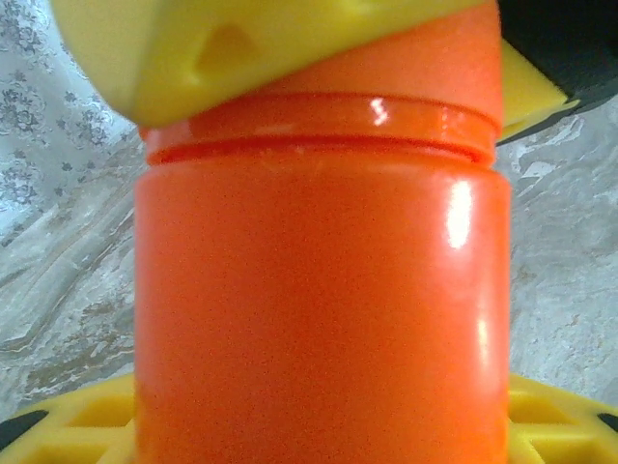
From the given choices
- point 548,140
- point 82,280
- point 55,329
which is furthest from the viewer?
point 548,140

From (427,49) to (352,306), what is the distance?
33mm

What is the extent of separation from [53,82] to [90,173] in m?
0.113

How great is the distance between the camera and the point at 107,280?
381mm

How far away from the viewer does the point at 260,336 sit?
0.144 feet

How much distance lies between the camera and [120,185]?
47.2 cm

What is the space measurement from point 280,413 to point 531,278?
1.094 feet

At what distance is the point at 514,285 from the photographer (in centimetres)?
31.8

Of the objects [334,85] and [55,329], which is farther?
[55,329]

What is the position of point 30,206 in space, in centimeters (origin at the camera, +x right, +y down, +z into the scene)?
(-34.8, -3.2, 46.1)

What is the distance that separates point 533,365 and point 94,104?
1.855 ft

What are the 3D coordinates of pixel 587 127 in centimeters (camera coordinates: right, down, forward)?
(30.8, -11.8, 42.1)

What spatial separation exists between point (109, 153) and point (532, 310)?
539mm

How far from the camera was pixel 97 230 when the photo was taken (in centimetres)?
42.7

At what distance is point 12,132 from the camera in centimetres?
42.3

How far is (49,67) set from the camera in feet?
1.429

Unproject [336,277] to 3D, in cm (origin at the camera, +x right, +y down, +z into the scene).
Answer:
(0.3, 0.5, 4.3)

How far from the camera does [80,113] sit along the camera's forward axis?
0.481 metres

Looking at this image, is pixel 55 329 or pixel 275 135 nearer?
pixel 275 135

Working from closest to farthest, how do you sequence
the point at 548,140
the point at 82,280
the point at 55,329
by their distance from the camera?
the point at 55,329 → the point at 82,280 → the point at 548,140

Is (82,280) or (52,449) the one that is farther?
(82,280)

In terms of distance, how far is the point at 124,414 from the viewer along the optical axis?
2.77 inches

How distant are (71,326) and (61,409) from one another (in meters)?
0.346
